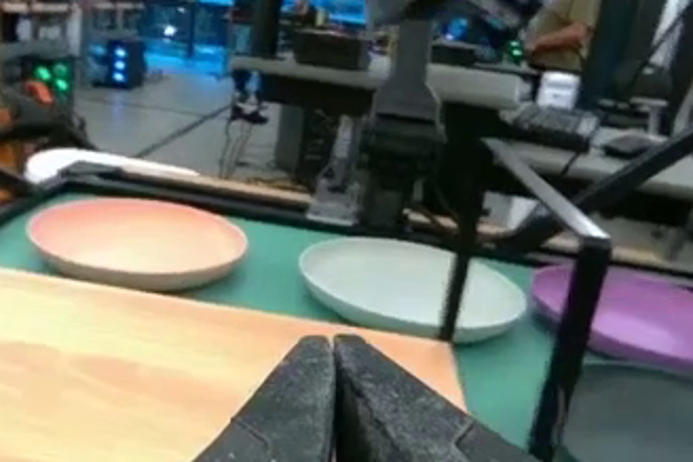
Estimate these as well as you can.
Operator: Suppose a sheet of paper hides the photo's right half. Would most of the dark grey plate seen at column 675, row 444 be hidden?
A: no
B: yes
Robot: B
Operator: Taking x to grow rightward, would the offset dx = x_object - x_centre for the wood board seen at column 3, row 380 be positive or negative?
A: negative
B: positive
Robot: A
